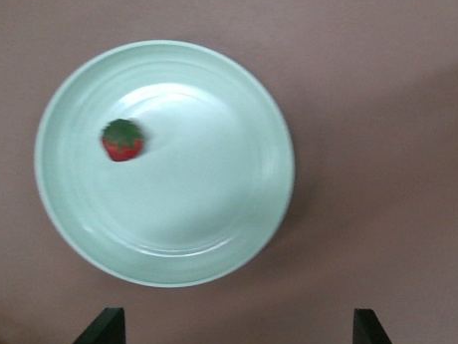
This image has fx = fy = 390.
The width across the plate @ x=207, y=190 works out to 20 cm.
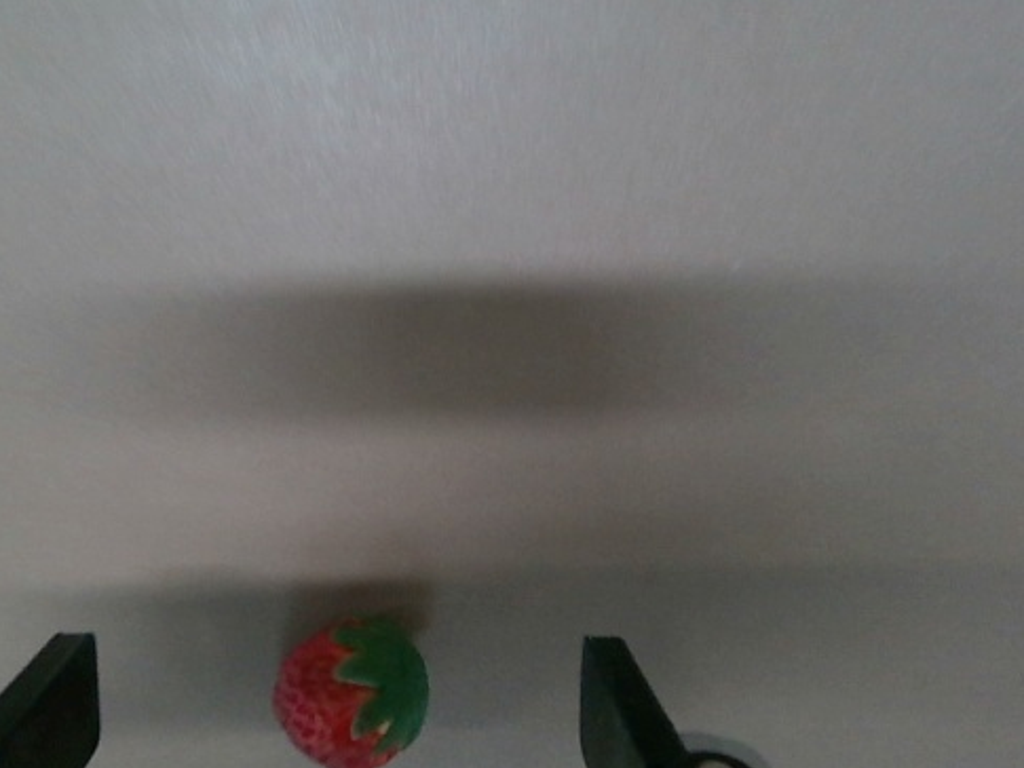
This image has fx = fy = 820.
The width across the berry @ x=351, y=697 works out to 3 cm.
